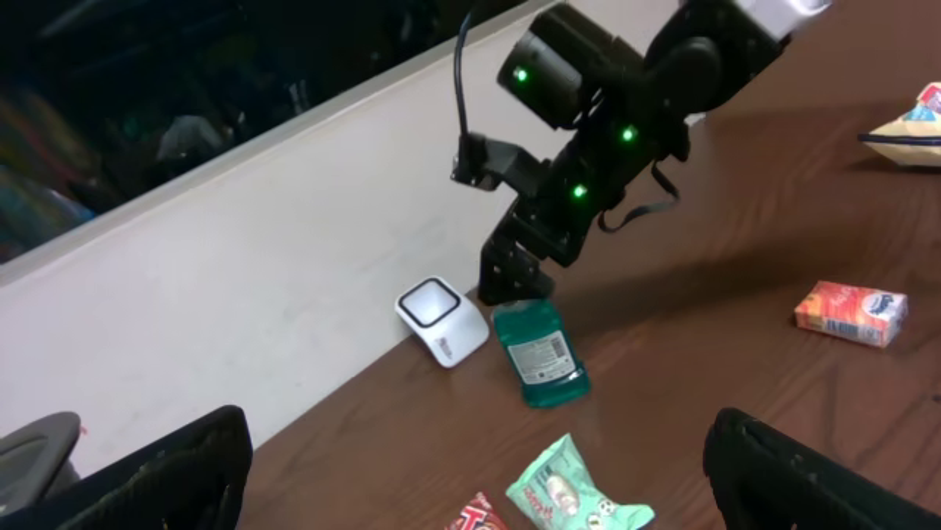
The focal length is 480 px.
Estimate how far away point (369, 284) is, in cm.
73.8
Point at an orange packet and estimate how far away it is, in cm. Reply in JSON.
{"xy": [857, 314], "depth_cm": 43.4}
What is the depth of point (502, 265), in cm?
39.0
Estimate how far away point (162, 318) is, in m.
0.61
